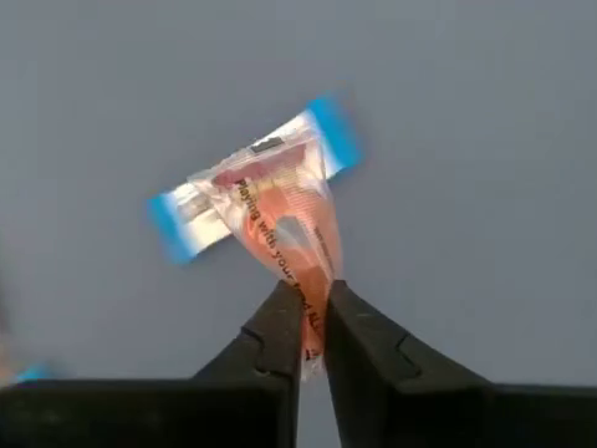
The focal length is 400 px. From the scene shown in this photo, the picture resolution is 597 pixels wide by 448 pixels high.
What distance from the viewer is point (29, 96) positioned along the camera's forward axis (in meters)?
0.186

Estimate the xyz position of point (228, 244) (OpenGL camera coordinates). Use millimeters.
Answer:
(-33, -10, -187)

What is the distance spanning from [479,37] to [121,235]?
18.2 cm

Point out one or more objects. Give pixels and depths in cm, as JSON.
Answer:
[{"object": "blue-and-white bar", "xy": [204, 228], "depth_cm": 17.9}]

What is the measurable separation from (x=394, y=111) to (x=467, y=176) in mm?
42

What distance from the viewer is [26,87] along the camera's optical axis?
7.30 inches

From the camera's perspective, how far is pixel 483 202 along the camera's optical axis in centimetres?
17.7

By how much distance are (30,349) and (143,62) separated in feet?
0.511

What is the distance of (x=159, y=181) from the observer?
18.6 centimetres

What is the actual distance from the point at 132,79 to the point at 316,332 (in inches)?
5.90

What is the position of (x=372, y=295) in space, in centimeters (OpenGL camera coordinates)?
(3.3, -3.3, -18.5)

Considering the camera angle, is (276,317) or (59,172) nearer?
(276,317)

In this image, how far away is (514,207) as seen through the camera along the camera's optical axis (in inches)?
6.95

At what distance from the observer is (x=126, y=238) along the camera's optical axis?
19.0 centimetres

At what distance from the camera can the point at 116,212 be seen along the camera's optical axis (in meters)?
0.189

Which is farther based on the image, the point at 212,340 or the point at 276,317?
the point at 212,340

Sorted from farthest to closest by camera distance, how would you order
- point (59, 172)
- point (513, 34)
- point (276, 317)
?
point (59, 172), point (513, 34), point (276, 317)

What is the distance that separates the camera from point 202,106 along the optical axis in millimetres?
181
